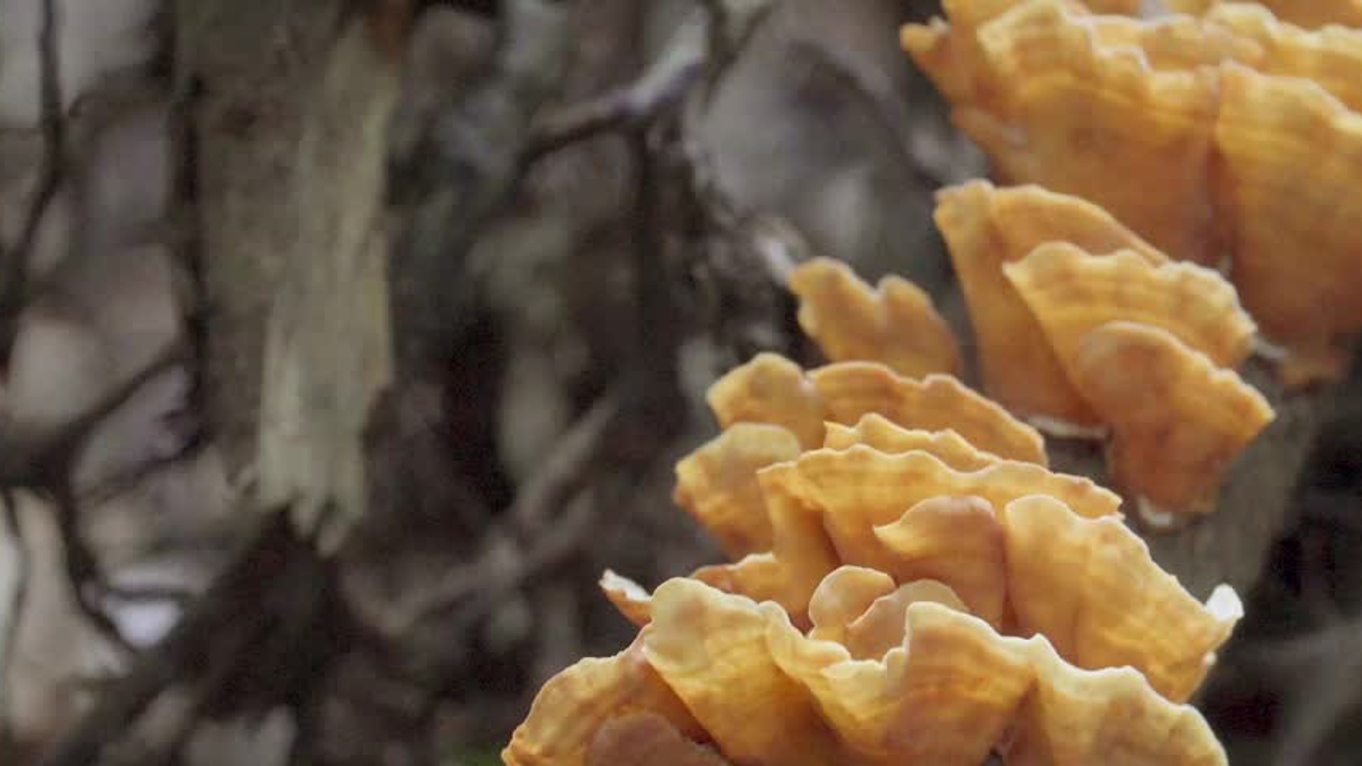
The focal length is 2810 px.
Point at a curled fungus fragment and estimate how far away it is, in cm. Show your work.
Position in the image: (873, 320)
Edges: (788, 282), (959, 362)
Size in pixels = sqrt((959 - 788)^2 + (362 - 282)^2) = 189 px
Actual size: about 2.2 cm
Depth = focal length * actual size / size in pixels = 2810 * 2.2 / 189 = 32.7 cm
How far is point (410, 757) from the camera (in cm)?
45.6
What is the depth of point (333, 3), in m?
0.37
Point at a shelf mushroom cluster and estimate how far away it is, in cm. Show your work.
Position in the image: (896, 664)
Edges: (558, 677), (1196, 683)
Size in pixels = sqrt((1196 - 558)^2 + (683 - 677)^2) = 638 px
Actual size: about 6.1 cm
Depth = focal length * actual size / size in pixels = 2810 * 6.1 / 638 = 26.9 cm
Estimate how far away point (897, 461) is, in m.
0.27
